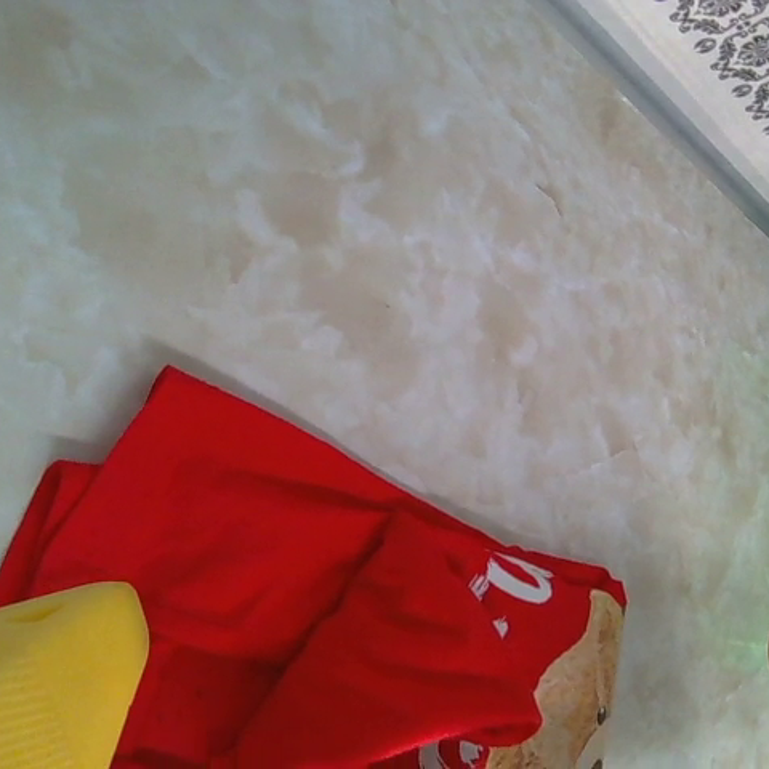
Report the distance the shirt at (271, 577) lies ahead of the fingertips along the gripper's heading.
0.125 meters
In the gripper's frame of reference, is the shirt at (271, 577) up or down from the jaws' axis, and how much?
Down 0.107 meters
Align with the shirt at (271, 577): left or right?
Left
